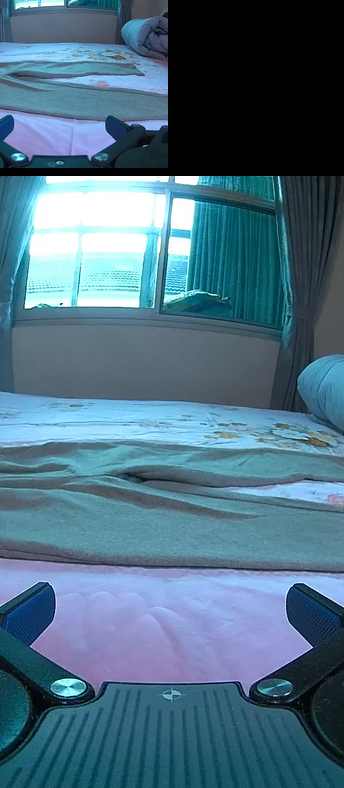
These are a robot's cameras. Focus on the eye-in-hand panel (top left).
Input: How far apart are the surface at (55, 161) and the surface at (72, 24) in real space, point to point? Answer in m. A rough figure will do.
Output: Roughly 1.98 metres in a straight line.
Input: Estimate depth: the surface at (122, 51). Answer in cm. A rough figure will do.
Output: The surface at (122, 51) sits about 113 centimetres away.
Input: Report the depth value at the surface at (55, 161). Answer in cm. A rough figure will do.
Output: Estimated at 5 centimetres.
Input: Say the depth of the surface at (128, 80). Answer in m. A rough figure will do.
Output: The camera is 0.56 metres from the surface at (128, 80).
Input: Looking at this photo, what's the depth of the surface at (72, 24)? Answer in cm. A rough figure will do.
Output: About 184 centimetres from the camera.
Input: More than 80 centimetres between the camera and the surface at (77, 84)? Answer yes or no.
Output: No.
